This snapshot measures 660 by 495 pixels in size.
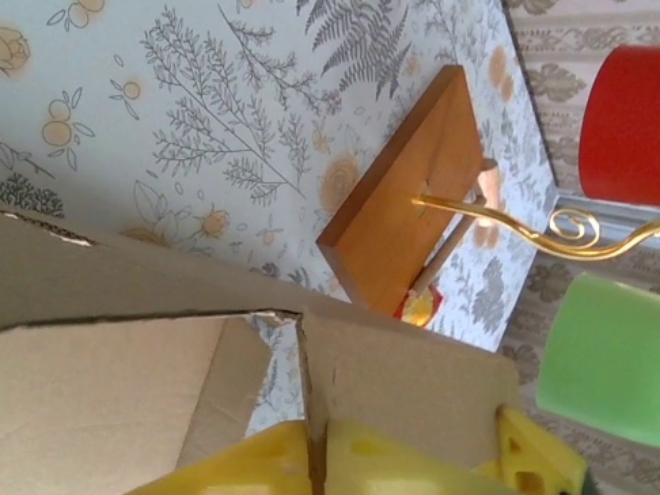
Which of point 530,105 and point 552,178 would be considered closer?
point 530,105

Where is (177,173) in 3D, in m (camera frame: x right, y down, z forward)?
(-0.083, -0.040, 0.286)

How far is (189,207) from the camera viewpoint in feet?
0.973

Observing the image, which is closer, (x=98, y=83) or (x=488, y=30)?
(x=98, y=83)

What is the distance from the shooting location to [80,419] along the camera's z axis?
24.9 cm

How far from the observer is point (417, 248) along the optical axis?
0.478m

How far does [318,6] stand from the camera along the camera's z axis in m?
0.339

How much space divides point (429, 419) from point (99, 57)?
210mm

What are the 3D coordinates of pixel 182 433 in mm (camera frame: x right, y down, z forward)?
(-85, 106, 298)

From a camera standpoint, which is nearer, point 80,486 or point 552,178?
point 80,486

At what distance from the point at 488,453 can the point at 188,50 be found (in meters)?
0.235

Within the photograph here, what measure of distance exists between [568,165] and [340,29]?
0.527 metres

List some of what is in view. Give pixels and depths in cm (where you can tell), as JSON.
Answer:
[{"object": "small wooden stand", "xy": [408, 192], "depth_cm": 44.2}, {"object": "thin upright cardboard wall", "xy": [326, 377]}]

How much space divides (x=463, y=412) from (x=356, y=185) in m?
0.259

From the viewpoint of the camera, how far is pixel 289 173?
1.163 ft

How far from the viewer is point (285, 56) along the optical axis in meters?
0.327

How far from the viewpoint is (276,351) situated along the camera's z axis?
1.265 feet

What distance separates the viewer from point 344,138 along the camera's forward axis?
0.390m
